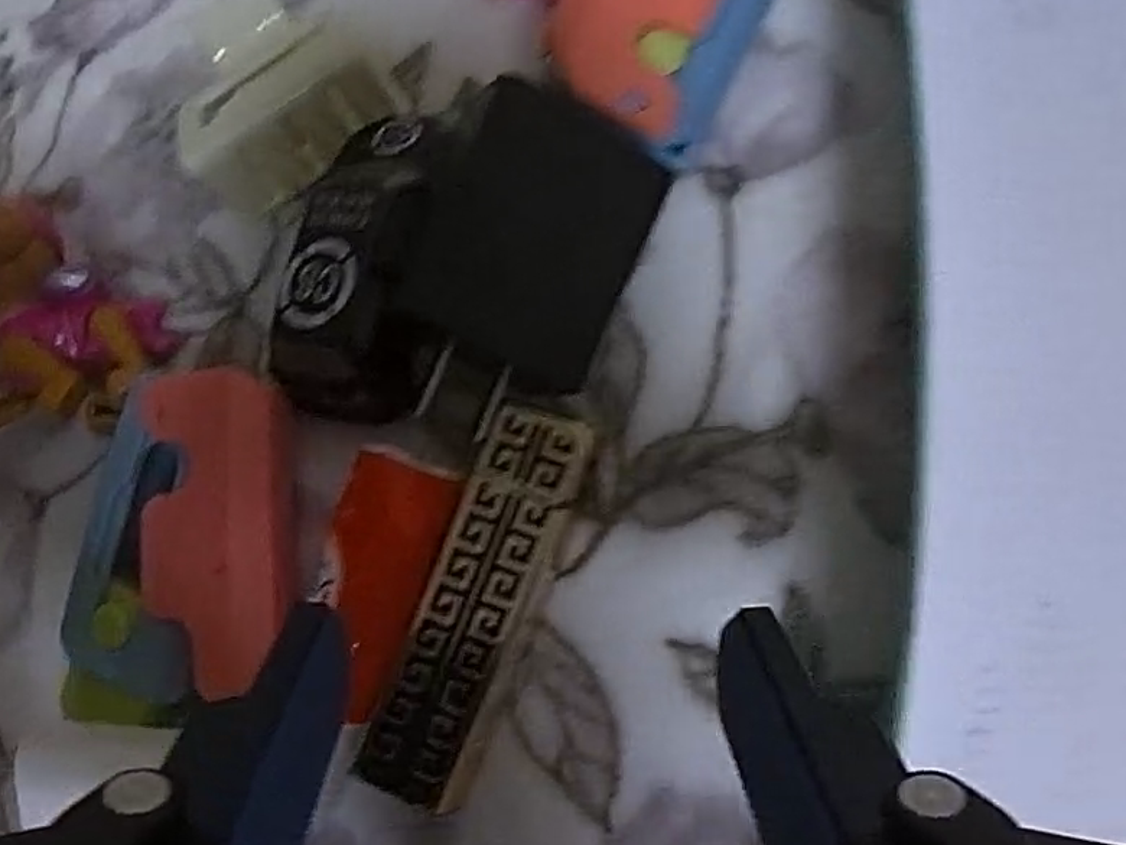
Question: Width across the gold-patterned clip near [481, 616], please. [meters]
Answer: 0.021

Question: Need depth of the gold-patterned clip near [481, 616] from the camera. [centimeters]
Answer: 16.0

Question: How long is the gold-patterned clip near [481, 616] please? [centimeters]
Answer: 7.9

